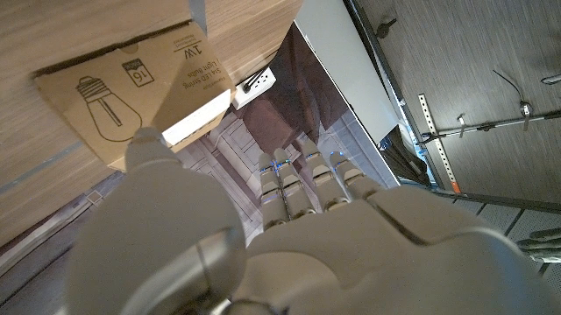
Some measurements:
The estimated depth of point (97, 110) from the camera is 0.18 m.
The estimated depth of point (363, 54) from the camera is 1.59 m.
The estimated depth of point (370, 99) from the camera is 1.64 m.
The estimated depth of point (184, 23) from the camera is 0.22 m.
